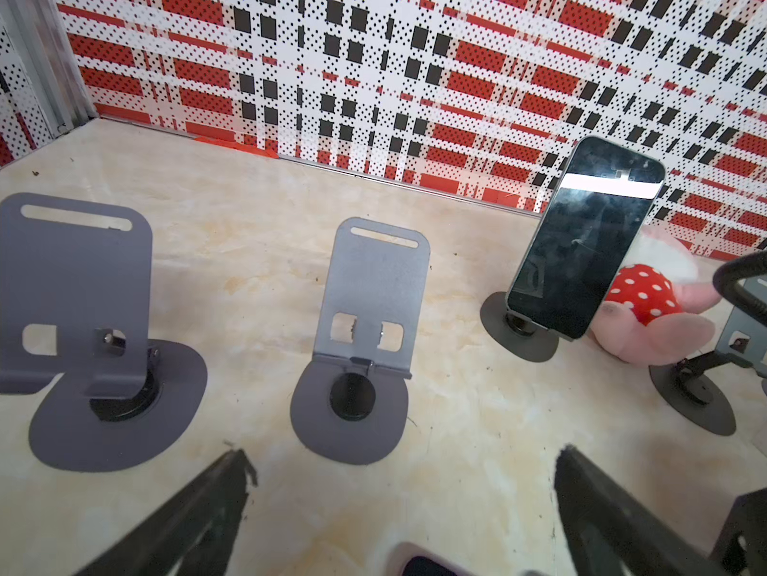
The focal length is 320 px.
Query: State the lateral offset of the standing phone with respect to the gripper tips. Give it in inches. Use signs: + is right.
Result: 6.0
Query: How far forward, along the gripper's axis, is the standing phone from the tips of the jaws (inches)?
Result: 7.5
